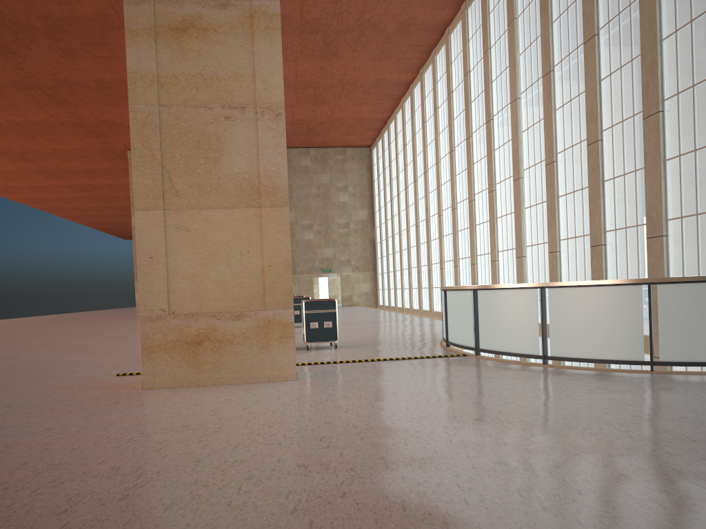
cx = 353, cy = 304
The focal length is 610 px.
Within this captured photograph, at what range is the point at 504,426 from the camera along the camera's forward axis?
25.0ft

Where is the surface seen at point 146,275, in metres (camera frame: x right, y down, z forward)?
(-4.06, -0.56, 12.00)

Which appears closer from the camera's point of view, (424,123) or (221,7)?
(221,7)

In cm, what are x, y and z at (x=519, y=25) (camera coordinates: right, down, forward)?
(729, -1221, 2670)

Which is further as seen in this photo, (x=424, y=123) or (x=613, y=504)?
(x=424, y=123)

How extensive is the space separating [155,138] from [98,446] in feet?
22.2

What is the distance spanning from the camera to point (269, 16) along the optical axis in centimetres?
1220

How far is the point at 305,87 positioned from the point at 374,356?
3541 centimetres

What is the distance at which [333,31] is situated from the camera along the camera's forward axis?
120ft

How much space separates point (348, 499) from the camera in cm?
520

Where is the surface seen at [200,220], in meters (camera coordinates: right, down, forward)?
(-3.02, -1.68, 12.13)

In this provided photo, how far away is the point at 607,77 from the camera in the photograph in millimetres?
19963

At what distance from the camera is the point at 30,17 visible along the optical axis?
33.1 meters

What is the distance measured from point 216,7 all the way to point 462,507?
36.1 feet

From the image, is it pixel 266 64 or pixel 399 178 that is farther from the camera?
pixel 399 178

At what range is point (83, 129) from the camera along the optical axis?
55.0m

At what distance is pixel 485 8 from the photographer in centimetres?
3027

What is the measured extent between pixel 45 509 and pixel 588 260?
20096 mm

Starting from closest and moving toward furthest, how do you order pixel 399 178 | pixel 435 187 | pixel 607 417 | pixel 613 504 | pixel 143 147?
pixel 613 504 < pixel 607 417 < pixel 143 147 < pixel 435 187 < pixel 399 178

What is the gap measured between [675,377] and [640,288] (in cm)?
178

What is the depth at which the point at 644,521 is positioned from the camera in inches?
176

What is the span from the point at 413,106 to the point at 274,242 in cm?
3734

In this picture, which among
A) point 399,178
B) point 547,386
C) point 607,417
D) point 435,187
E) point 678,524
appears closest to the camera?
point 678,524
